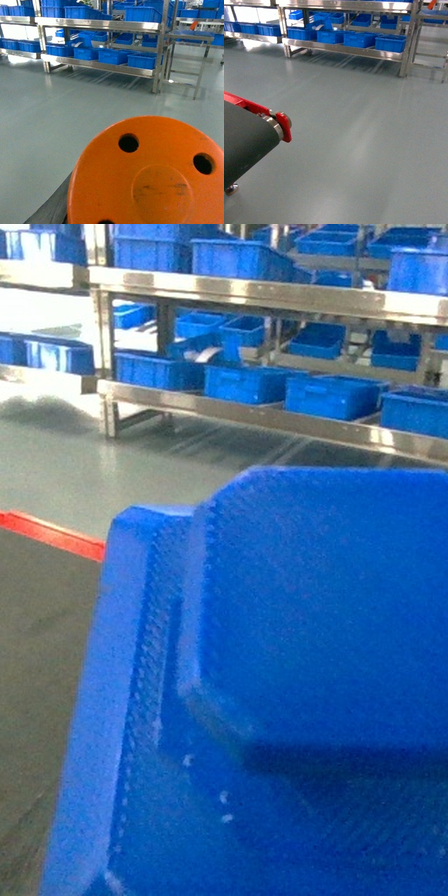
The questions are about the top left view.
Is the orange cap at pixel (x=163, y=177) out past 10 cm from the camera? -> no
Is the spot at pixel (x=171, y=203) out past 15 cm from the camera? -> no
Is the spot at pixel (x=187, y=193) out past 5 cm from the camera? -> yes
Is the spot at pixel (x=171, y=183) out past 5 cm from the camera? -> yes
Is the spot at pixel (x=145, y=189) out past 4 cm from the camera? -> yes
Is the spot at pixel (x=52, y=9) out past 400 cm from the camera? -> no
